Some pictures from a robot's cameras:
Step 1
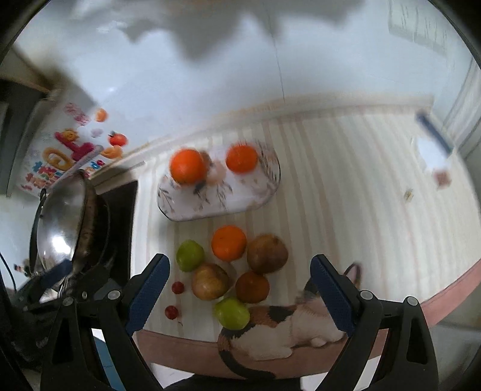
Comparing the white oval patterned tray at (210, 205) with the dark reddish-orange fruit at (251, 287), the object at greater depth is the white oval patterned tray.
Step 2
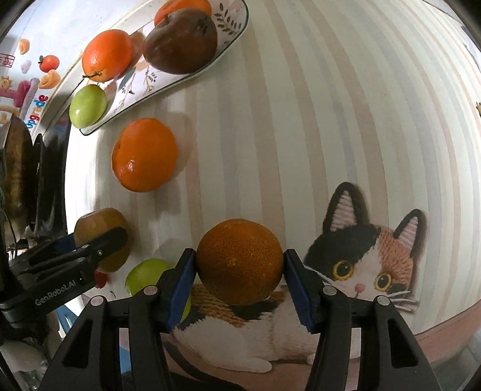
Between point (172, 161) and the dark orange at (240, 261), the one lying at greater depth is point (172, 161).
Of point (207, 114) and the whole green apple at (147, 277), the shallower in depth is the whole green apple at (147, 277).
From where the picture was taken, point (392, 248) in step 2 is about 10.9cm away.
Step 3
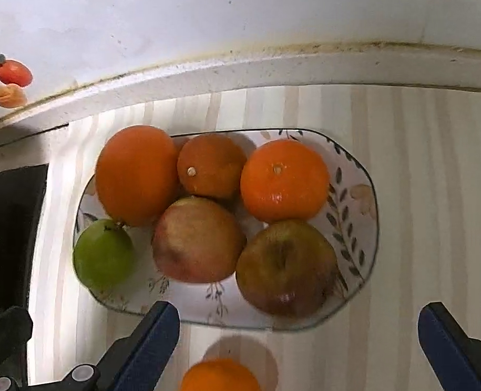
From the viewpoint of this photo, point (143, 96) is 34.5cm away.
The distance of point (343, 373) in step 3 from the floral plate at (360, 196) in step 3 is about 13.8cm.
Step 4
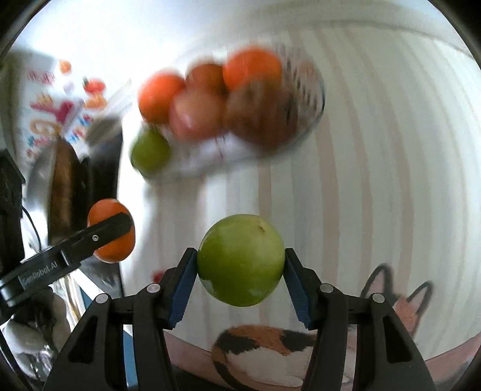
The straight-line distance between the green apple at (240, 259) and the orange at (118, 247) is 11.2cm.
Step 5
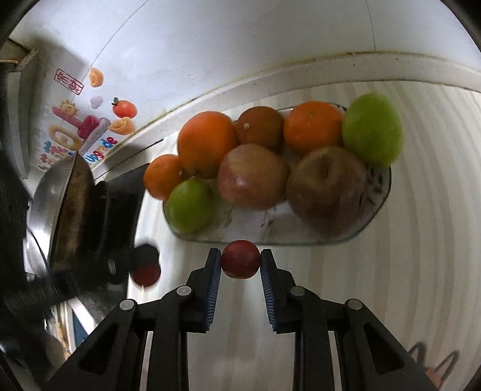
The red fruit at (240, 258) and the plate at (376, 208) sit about 11.5cm from each other.
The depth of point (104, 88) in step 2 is 20.9cm.
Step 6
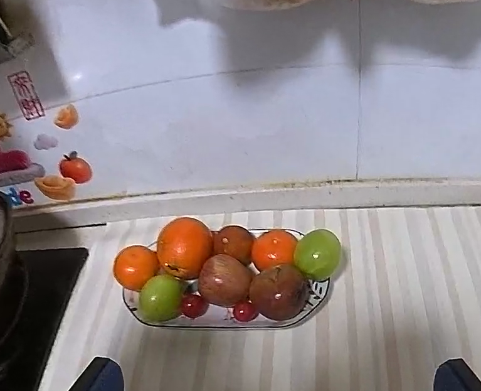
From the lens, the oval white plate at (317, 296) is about 45.5cm away.
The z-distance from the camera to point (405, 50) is 43.1cm.
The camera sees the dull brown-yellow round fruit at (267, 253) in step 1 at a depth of 27.3cm.
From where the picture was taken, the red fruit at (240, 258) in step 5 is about 11.7cm away.
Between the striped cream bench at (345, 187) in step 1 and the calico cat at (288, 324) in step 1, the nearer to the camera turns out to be the calico cat.
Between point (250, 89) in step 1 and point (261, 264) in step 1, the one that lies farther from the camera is point (250, 89) in step 1.
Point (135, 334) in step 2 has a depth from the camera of 4.4cm.
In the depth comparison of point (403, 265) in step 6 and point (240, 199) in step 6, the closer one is point (403, 265) in step 6.
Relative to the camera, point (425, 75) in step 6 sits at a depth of 44.8cm.
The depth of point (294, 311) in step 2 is 13.1cm.
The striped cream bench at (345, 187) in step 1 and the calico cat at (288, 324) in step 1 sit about 28.1cm from each other.
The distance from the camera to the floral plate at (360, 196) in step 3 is 23.1cm.
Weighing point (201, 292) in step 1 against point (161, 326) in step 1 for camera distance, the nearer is point (201, 292) in step 1.
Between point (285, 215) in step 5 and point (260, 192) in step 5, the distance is 4.9cm.
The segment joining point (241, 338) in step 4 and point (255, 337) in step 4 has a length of 1.9cm.
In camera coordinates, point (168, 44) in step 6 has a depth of 46.2cm.
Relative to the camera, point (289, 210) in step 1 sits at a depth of 34.2cm.
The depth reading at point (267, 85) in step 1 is 34.1cm.
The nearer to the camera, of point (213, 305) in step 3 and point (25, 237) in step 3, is point (213, 305) in step 3.
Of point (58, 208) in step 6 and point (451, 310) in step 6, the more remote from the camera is point (58, 208) in step 6.
